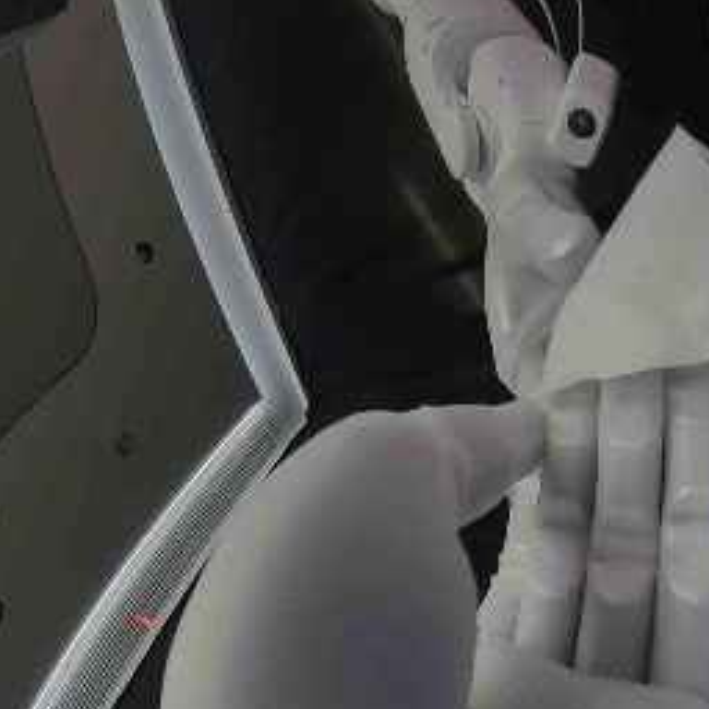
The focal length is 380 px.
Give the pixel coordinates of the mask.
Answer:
(696, 275)

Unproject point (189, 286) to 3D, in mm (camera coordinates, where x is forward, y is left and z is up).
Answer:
(1591, 710, 252)

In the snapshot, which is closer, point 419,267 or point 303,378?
point 419,267

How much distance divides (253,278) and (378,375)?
68.4 centimetres

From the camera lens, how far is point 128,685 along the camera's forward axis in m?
1.091

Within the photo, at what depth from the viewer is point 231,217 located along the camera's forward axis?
1.670m

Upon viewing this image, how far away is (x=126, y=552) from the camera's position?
52.08 inches

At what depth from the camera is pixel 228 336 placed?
1.701m

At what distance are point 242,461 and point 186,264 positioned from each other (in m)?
0.736

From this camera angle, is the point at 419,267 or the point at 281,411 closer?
the point at 419,267

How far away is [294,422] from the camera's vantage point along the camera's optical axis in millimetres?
1859

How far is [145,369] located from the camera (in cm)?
144.6

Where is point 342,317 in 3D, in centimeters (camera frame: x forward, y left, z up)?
(157.4, 5.2, 12.4)

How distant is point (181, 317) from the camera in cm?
156.3

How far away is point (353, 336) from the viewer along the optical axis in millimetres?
1584

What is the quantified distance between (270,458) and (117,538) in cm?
73.8

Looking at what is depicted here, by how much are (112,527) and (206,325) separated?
2.523 ft
